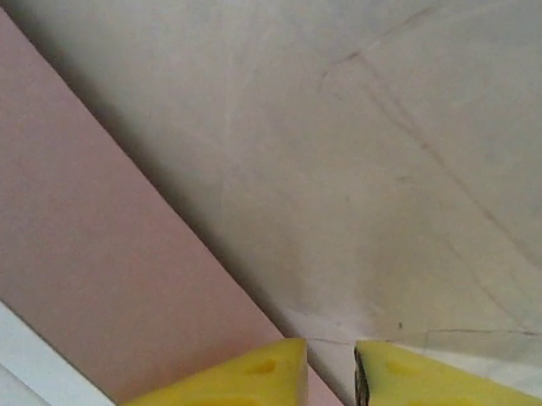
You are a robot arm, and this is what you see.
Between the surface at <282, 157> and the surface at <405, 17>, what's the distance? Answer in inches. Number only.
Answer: 1.1
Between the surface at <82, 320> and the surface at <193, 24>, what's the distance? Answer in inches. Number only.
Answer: 1.7
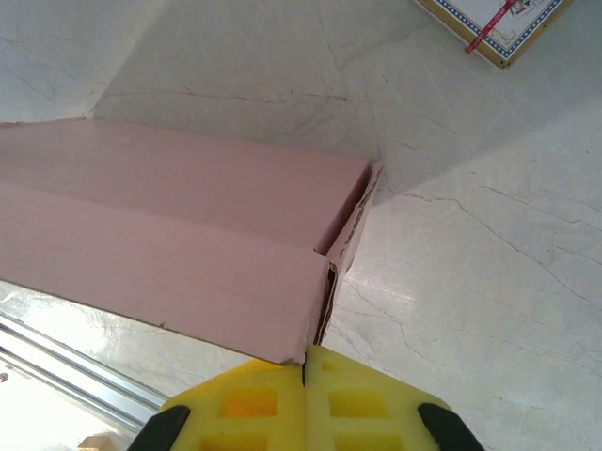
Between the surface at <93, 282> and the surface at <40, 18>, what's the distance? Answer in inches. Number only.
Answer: 9.7
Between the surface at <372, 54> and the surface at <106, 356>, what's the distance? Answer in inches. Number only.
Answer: 12.8
